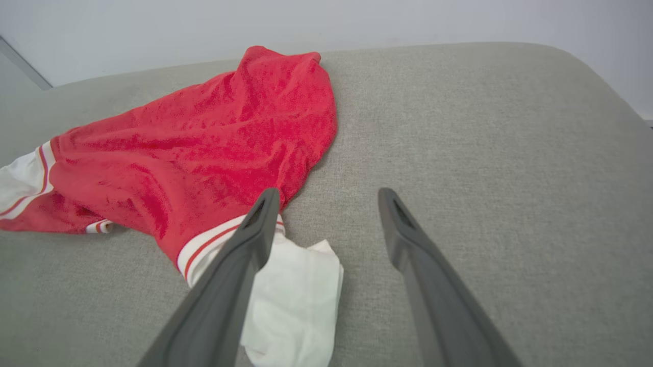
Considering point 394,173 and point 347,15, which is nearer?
point 394,173

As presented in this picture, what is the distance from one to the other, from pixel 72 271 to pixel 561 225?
0.412 m

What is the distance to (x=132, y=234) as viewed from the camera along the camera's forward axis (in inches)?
8.76

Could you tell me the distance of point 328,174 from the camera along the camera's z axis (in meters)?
0.230

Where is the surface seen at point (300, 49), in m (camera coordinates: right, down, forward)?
(-0.057, -0.307, 0.575)

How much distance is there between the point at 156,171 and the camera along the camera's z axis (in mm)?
220

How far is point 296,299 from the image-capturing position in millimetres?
142

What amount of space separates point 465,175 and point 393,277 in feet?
0.365

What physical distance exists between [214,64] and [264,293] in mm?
425

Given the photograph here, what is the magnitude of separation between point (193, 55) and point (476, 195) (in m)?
0.710

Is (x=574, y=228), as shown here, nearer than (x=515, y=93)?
Yes

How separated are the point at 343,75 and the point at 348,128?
11.4 centimetres

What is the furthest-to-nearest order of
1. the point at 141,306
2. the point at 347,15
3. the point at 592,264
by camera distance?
1. the point at 347,15
2. the point at 141,306
3. the point at 592,264

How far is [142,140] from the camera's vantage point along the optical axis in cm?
27.5

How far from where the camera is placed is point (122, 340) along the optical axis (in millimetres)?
177

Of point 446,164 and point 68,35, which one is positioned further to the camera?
point 68,35

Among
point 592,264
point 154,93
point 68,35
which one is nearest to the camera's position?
point 592,264

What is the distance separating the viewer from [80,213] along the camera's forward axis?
8.90 inches

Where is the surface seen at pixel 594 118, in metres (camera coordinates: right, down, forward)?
(0.280, -0.065, 0.242)

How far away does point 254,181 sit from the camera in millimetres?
219

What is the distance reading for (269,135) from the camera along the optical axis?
253mm

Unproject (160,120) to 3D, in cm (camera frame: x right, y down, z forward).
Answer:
(-20.5, -7.5, 30.5)

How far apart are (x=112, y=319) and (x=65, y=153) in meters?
0.213
